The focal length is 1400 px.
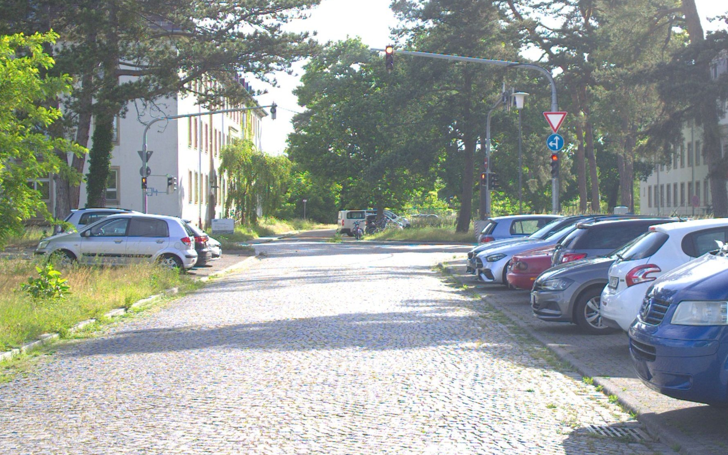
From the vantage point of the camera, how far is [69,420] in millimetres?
10515

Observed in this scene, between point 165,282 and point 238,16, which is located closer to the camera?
point 165,282

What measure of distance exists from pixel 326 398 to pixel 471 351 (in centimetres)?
459

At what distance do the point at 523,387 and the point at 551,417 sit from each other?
1.64 meters

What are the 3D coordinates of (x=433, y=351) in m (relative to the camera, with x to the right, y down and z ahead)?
(0.77, 1.37, 15.58)

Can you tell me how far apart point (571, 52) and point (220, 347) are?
56967 mm

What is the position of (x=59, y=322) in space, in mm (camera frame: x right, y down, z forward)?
(-3876, 1209, 17852)

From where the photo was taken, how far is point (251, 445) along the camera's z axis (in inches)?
366

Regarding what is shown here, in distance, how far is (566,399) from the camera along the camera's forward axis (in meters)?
12.1

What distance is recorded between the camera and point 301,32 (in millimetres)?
53362

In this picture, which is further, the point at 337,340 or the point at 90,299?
the point at 90,299

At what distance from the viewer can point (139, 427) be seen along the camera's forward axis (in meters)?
10.0

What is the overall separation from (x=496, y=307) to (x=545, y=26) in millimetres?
50576

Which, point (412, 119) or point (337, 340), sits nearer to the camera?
point (337, 340)

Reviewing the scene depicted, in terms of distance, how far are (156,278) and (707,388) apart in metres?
19.3

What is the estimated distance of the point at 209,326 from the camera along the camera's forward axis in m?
19.0

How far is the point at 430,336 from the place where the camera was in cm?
1749

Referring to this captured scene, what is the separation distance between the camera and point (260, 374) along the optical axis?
13.0 meters

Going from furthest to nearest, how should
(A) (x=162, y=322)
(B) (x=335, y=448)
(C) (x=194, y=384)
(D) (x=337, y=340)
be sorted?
(A) (x=162, y=322) → (D) (x=337, y=340) → (C) (x=194, y=384) → (B) (x=335, y=448)

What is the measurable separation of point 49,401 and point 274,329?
6.57m

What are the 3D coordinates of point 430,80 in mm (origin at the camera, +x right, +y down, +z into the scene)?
(3574, -7789, 74682)

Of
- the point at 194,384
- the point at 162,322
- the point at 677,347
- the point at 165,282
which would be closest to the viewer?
the point at 677,347

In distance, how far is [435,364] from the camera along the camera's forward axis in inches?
559
